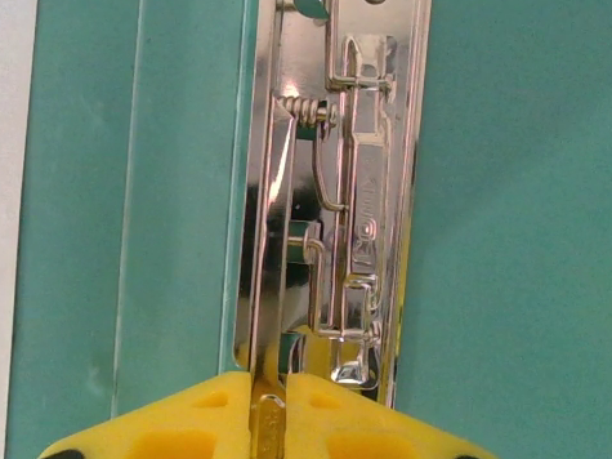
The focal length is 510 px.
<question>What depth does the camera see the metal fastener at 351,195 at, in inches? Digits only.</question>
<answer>3.9</answer>
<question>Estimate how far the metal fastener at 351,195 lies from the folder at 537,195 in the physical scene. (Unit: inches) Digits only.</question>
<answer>1.6</answer>
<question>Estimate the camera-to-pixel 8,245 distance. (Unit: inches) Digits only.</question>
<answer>3.6</answer>
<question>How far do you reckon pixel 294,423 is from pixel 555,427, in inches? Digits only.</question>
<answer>2.6</answer>
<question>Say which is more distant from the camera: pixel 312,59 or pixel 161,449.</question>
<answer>pixel 312,59</answer>
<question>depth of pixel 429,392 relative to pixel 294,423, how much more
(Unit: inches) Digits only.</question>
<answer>1.3</answer>
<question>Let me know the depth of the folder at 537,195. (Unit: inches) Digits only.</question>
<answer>4.3</answer>
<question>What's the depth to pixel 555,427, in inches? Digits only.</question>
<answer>4.3</answer>
